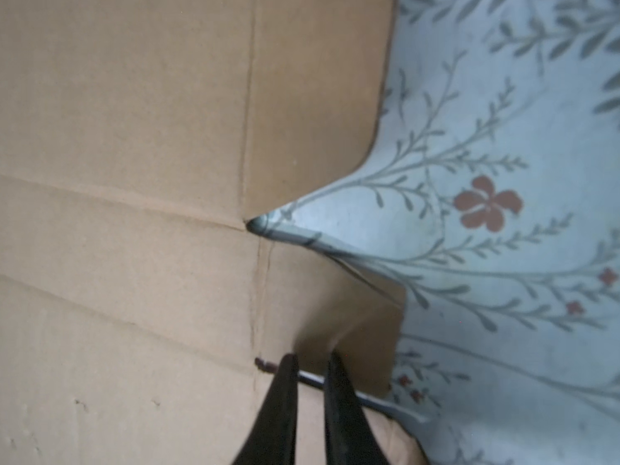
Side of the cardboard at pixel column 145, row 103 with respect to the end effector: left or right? left
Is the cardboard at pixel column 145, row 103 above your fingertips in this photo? yes
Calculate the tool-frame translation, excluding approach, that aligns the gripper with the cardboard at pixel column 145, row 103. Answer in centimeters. left: 5.7 and up: 7.5
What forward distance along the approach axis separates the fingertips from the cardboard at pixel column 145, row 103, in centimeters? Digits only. 4.2
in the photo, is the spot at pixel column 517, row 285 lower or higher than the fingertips higher
